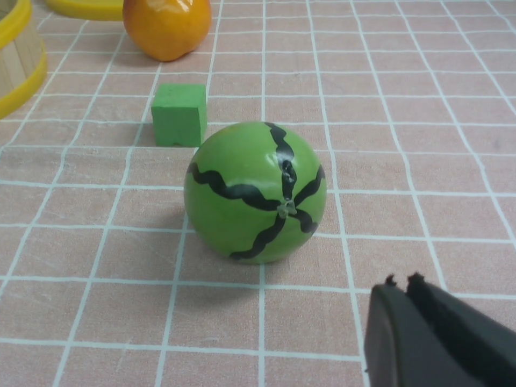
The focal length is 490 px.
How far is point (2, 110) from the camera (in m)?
0.42
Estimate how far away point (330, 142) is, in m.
0.36
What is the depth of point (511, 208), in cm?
30.3
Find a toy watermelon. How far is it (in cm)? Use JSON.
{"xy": [255, 178], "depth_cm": 23.1}
